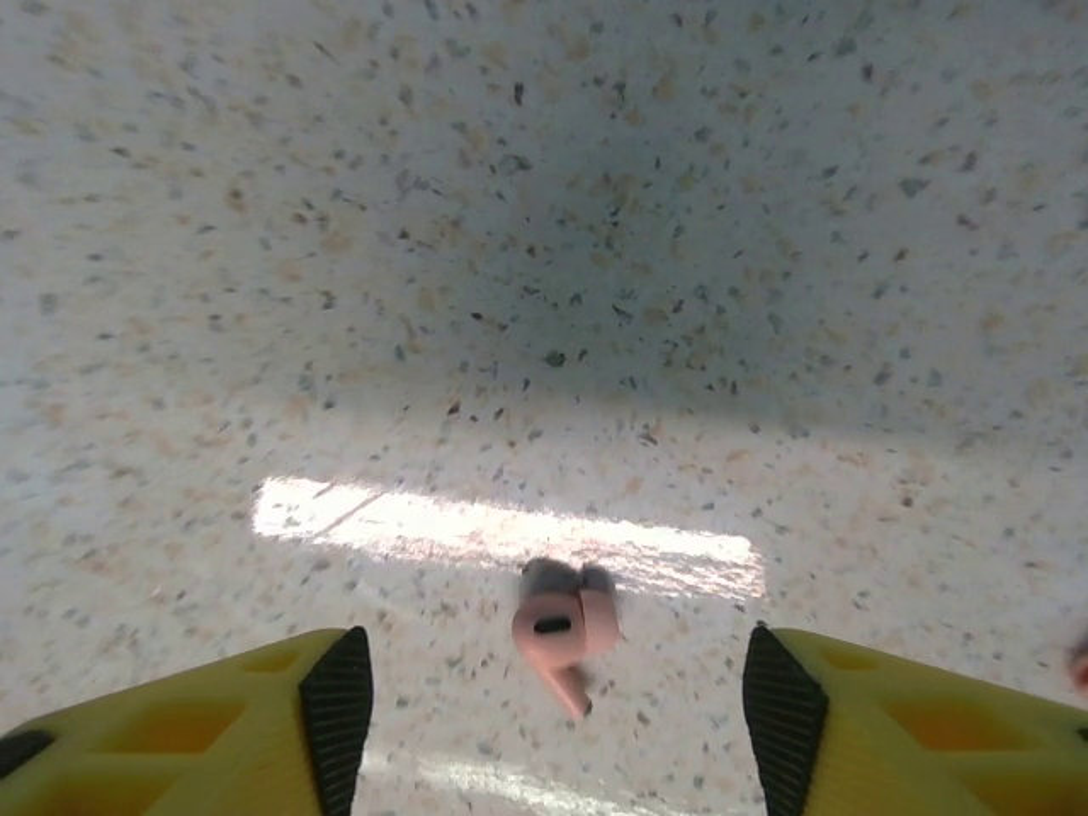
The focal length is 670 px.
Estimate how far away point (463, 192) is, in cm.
12.3
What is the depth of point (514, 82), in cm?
11.7
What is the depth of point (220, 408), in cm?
13.8
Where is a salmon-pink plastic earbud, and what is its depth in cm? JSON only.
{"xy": [561, 628], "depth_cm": 13.5}
